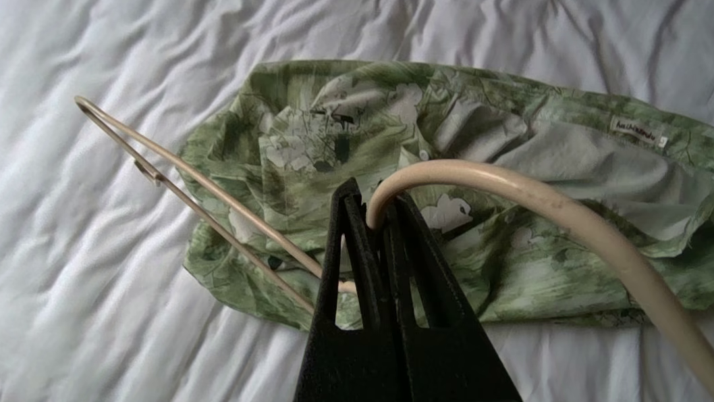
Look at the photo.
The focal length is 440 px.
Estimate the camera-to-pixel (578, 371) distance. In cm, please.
43.4
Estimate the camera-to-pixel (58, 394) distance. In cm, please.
46.4
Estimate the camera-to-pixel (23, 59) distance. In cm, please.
50.9
